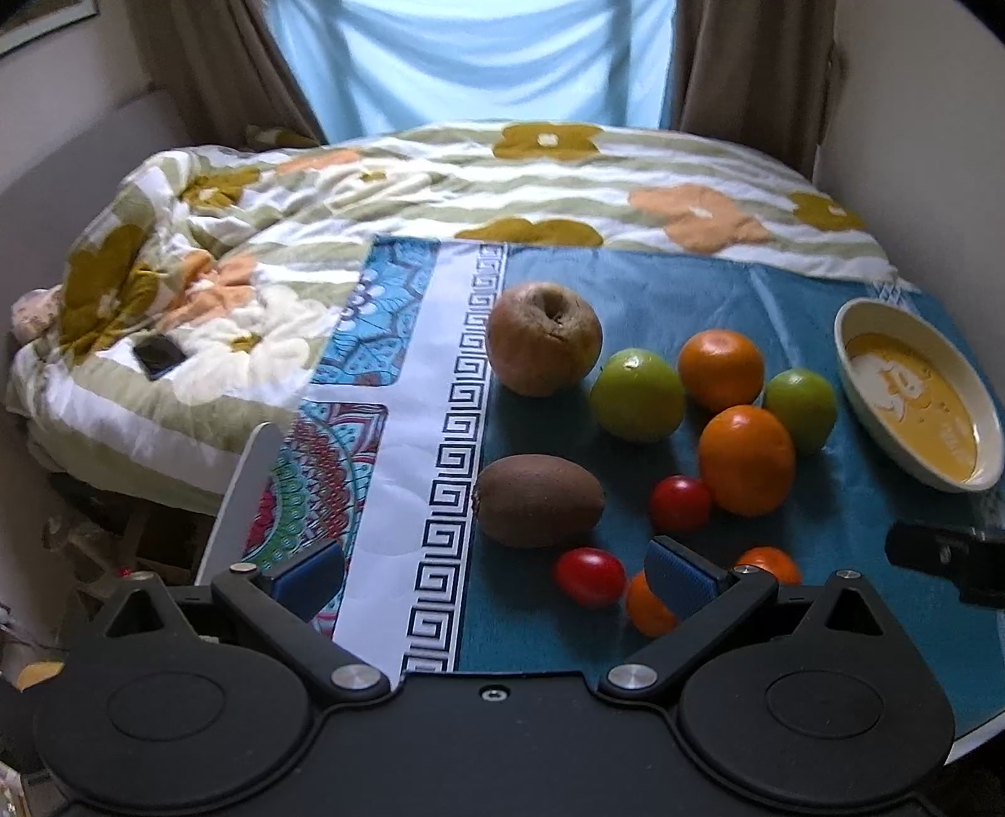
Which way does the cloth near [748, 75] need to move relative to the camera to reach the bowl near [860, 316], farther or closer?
Closer.
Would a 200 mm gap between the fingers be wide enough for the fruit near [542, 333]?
Yes.
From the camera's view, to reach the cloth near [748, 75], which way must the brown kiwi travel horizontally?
Right.
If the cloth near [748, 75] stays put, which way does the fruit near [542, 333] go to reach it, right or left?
Right.
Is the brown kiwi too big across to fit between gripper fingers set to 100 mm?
No.
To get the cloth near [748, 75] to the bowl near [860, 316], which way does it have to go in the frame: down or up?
Down.
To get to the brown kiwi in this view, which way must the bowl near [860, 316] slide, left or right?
Left.
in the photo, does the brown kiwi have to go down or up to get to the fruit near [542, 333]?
Up.
